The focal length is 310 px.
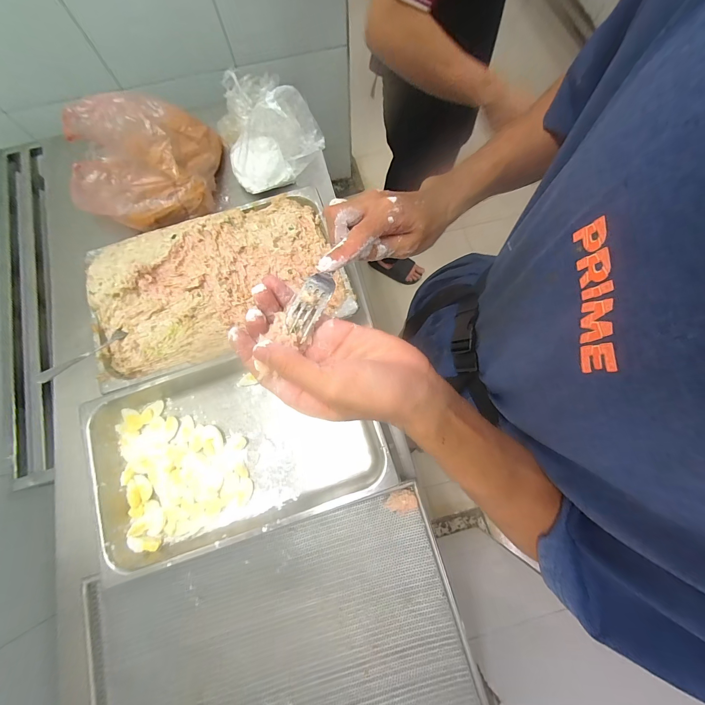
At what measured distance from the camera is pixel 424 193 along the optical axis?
1.091 feet

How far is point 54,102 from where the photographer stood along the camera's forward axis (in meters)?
1.230

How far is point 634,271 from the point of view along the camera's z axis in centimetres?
17.3

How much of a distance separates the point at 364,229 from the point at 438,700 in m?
0.747

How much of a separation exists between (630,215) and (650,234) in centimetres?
1.8

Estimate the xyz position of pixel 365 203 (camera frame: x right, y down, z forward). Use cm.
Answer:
(1.2, -14.4, 29.8)

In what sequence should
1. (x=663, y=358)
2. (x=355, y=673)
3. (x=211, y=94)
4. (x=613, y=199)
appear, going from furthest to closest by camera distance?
(x=211, y=94)
(x=355, y=673)
(x=613, y=199)
(x=663, y=358)

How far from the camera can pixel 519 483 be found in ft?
0.894

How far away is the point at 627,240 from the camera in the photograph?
0.580 feet

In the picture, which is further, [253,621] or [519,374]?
[253,621]

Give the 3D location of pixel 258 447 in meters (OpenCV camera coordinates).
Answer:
(-0.186, 0.188, 0.611)

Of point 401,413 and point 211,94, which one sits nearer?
point 401,413

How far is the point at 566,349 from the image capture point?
22.3cm

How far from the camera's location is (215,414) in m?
0.665

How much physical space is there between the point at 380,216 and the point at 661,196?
7.45 inches

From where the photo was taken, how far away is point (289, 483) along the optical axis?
1.897 ft

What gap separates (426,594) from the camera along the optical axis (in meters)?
0.553

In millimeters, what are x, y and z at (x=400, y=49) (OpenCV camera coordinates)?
(81, -512, 523)

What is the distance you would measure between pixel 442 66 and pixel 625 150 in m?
0.539

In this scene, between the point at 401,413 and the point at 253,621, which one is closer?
the point at 401,413

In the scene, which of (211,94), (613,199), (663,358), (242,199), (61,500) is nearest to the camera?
(663,358)

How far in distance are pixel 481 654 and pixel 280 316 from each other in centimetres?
79.0

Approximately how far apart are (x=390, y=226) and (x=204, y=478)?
21.34 inches
